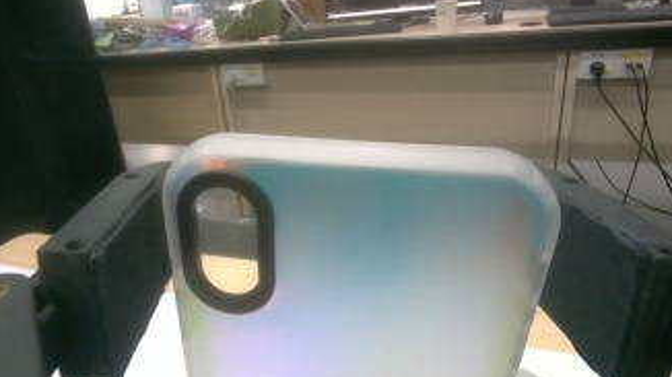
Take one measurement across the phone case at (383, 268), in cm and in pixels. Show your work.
Actual size: about 6.8 cm
Opposite edges: (174, 268), (547, 268)
Size in the image = 547 - 174 = 373 px
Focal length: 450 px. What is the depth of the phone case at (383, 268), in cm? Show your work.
Depth = focal length * actual size / size in the image = 450 * 6.8 / 373 = 8.2 cm
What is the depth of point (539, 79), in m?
1.378
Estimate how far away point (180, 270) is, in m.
0.084
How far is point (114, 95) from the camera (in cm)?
189.7
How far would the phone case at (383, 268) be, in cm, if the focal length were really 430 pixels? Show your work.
Depth = focal length * actual size / size in the image = 430 * 6.8 / 373 = 7.8 cm
